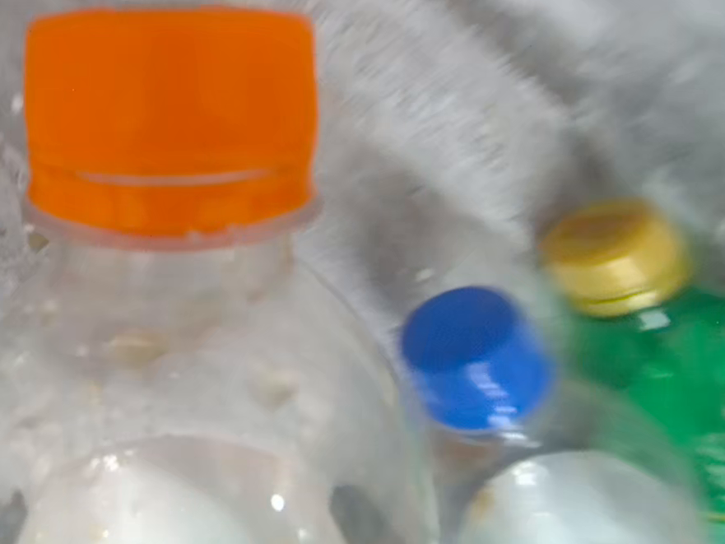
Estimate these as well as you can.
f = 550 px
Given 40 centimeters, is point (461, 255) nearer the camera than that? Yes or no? yes
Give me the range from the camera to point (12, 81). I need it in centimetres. 11.5 centimeters
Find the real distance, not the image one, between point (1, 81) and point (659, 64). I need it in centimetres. 19.7 centimeters
